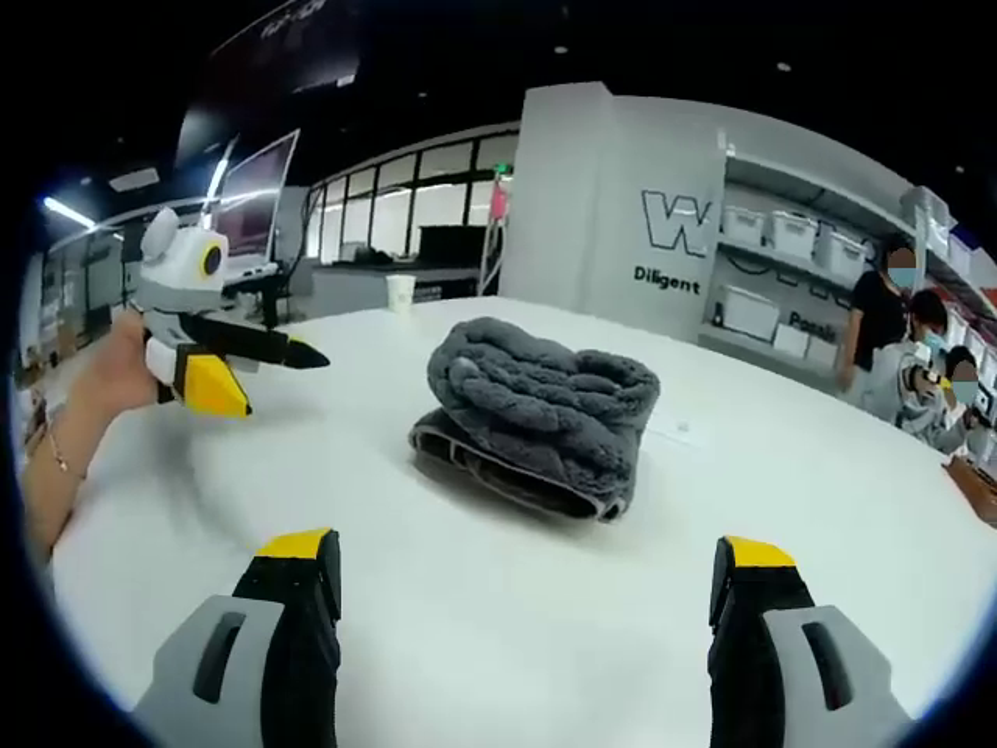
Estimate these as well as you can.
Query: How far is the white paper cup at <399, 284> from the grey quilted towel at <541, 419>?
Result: 64.2 cm.
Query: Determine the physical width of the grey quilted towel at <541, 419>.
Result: 13.0 cm.
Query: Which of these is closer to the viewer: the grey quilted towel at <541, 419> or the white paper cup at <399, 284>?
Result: The grey quilted towel.
